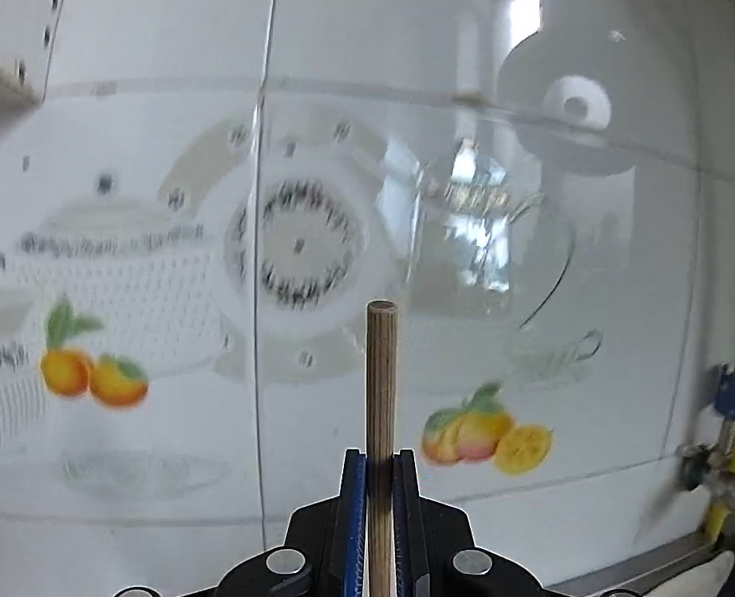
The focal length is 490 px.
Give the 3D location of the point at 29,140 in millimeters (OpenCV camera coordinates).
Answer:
(-181, -89, 210)

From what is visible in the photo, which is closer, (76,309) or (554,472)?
(76,309)

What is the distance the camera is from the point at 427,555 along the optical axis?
3.08 inches

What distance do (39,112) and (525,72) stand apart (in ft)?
0.933

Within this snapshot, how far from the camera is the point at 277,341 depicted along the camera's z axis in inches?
10.32

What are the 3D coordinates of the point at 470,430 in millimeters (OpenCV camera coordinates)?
(66, 84, 302)

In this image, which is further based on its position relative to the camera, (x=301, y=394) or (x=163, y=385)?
(x=301, y=394)

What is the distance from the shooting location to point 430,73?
10.27 inches

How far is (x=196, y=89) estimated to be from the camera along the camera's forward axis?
23.1 centimetres

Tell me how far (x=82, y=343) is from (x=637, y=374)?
376 mm

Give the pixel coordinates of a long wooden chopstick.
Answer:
(379, 428)

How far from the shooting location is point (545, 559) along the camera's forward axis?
13.44 inches

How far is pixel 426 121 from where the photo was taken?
0.265 m

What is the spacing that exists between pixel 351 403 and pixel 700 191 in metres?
0.320

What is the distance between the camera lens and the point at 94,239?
9.00 inches

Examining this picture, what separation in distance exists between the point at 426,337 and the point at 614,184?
0.562 feet

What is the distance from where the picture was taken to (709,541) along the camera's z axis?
0.386 metres

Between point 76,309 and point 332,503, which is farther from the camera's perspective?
point 76,309
